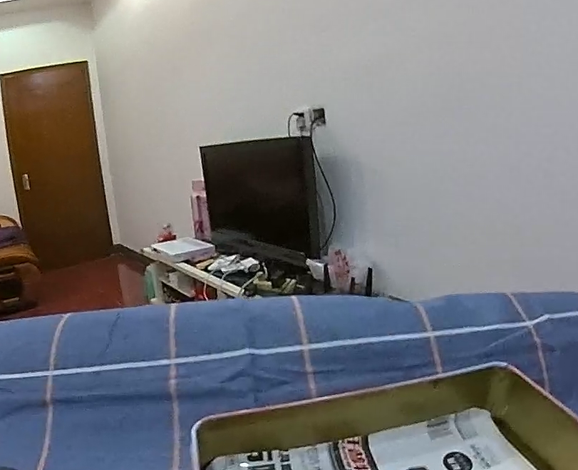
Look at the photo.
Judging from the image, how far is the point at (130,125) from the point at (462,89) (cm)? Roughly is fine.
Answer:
297 centimetres
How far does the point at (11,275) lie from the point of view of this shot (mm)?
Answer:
2707 millimetres
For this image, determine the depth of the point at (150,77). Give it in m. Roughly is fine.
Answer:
2.92 metres
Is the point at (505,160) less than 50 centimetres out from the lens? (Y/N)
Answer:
N
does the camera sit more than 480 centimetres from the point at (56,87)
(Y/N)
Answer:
N
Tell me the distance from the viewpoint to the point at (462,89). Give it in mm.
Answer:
1158 millimetres
